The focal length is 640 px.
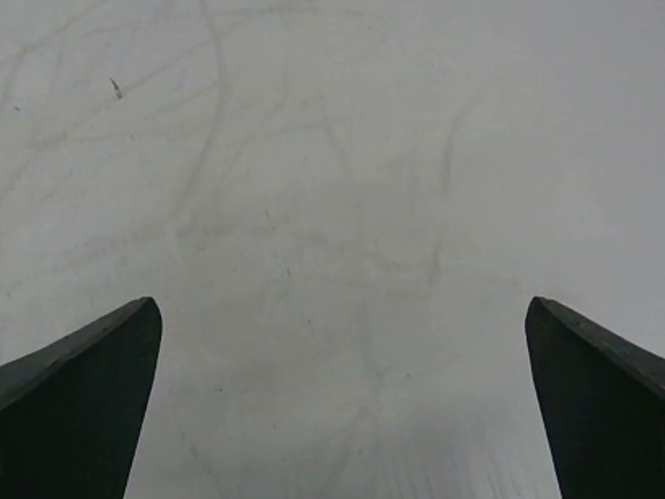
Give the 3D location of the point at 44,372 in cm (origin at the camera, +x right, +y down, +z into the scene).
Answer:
(-4.5, 1.9, 10.1)

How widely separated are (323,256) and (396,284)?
0.03 m

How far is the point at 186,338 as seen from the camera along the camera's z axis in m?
0.25

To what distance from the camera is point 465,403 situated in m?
0.23

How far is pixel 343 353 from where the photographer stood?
0.24 meters

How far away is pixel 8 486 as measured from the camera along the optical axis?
0.09m

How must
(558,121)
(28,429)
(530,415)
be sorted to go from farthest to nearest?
1. (558,121)
2. (530,415)
3. (28,429)

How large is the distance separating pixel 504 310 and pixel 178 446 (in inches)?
5.22

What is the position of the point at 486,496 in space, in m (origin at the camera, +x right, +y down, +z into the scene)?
(0.054, 0.086, 0.219)

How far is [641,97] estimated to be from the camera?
0.953ft

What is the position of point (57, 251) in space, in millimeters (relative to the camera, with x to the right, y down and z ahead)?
(-114, 1, 265)

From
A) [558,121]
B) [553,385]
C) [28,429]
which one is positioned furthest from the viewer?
[558,121]

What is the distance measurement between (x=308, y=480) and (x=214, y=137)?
0.501ft

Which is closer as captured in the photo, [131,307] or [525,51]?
[131,307]

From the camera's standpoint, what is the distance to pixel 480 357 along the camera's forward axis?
0.789 ft

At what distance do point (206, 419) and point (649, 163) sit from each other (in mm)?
214

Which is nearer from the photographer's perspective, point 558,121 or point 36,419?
point 36,419

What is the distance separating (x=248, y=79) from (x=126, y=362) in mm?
200

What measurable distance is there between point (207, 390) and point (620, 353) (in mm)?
165

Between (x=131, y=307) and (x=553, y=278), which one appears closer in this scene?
(x=131, y=307)

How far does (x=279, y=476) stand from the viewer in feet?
0.74

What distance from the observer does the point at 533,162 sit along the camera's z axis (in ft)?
0.91

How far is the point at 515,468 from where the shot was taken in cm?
22.3
